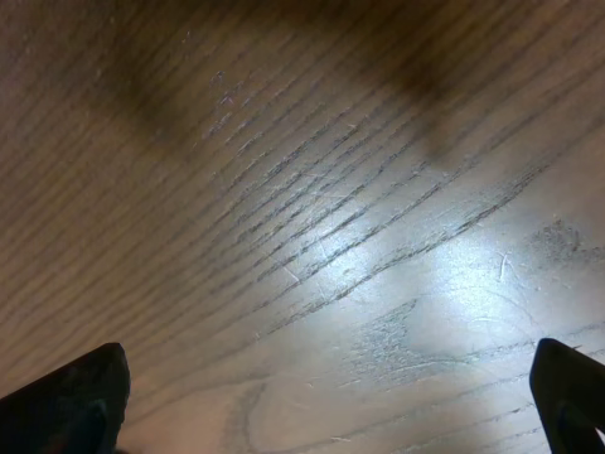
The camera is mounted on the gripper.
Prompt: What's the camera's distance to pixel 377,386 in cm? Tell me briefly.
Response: The picture puts pixel 377,386 at a depth of 17.1 cm.

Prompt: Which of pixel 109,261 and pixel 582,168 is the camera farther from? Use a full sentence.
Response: Seen from the camera, of pixel 109,261 and pixel 582,168 the further one is pixel 109,261.

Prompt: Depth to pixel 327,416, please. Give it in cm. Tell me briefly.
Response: In camera coordinates, pixel 327,416 has a depth of 18.3 cm.

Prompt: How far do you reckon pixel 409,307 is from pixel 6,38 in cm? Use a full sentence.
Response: The vector from pixel 409,307 to pixel 6,38 has a length of 15.4 cm.

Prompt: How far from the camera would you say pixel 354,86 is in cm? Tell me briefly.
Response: Pixel 354,86 lies at roughly 11.7 cm from the camera.

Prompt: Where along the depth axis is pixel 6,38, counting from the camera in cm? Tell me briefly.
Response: Pixel 6,38 is at a depth of 12.3 cm.

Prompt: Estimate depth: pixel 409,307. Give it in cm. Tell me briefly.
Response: Pixel 409,307 sits 15.0 cm from the camera.

